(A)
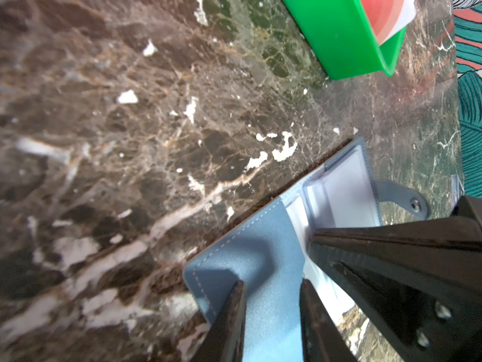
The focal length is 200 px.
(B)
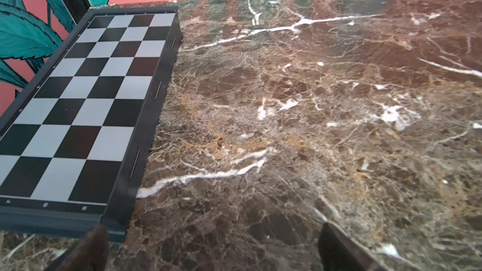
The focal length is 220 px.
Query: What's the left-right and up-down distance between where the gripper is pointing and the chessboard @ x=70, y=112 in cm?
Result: left by 12.0 cm and up by 0.6 cm
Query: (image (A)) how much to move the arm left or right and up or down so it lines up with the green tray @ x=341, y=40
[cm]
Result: right by 4.2 cm and up by 10.1 cm
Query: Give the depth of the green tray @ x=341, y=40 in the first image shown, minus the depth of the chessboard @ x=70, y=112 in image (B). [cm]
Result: -6.4 cm
